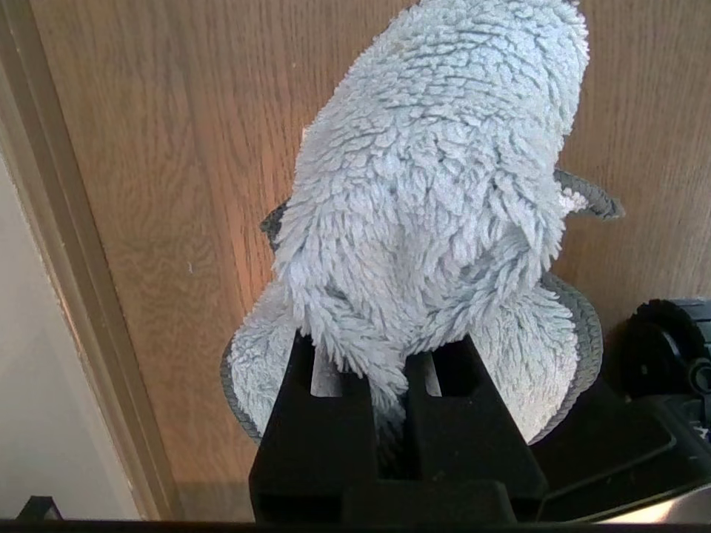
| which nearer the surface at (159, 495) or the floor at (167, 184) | floor at (167, 184) |
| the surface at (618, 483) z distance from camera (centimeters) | 33 |
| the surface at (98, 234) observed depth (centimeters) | 47 |
